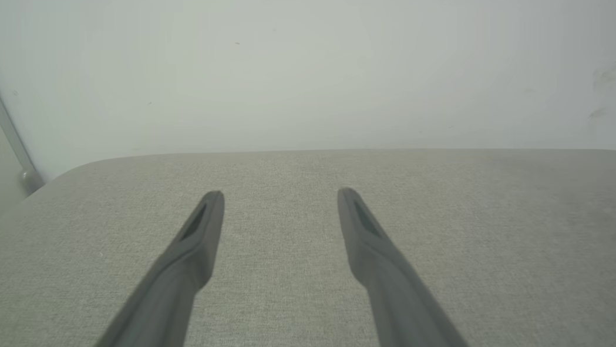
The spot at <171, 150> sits 27.5 inches from the camera.
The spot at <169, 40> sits 22.7 inches from the camera.
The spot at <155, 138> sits 26.8 inches from the camera.
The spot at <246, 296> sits 9.3 inches from the camera.
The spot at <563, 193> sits 14.8 inches from the camera.
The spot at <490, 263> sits 10.7 inches from the camera.
